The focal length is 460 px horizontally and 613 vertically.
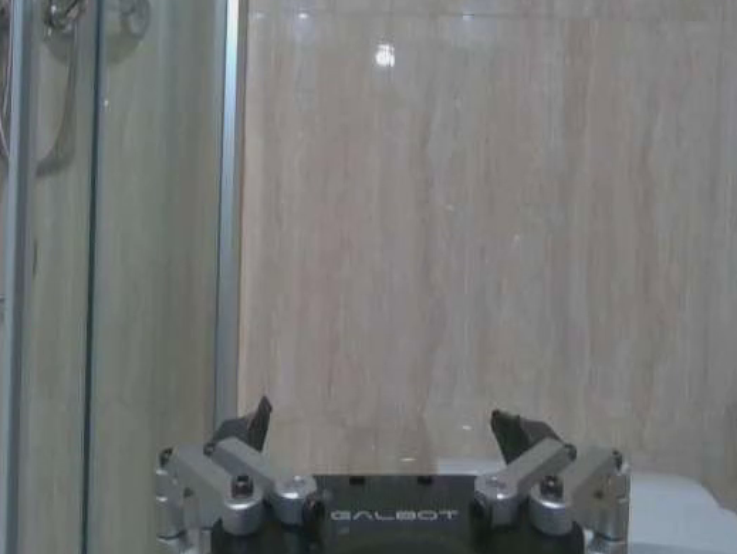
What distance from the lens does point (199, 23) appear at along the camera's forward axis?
76.6 cm

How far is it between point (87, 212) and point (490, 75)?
2.290 ft

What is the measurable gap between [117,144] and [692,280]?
3.090 ft

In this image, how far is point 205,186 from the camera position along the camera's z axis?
78.9cm

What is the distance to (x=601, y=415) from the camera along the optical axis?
83.1 cm

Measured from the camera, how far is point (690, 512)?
22.49 inches

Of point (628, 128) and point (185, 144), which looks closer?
point (185, 144)

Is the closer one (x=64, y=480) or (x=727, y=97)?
(x=64, y=480)

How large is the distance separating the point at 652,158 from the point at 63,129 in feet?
3.03

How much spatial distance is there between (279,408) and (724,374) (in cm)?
81.1

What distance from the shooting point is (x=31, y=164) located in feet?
1.35

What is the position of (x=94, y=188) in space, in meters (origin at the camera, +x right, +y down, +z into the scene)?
(-0.283, -0.069, 0.466)

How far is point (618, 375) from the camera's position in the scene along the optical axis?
0.83m

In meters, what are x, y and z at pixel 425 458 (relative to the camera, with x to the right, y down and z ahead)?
(0.101, 0.246, 0.829)

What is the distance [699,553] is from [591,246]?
432mm

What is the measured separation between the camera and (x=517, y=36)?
0.87 metres

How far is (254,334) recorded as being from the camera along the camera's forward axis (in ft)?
2.81

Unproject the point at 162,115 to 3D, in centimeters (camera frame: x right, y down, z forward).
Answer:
(-28.8, -16.8, 63.1)

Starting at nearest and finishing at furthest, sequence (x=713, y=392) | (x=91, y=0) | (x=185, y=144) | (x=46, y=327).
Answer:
(x=46, y=327), (x=91, y=0), (x=185, y=144), (x=713, y=392)

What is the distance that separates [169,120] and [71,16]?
0.21 meters

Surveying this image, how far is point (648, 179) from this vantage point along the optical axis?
84.9 cm

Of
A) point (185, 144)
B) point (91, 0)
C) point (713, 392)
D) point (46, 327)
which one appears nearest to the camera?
point (46, 327)
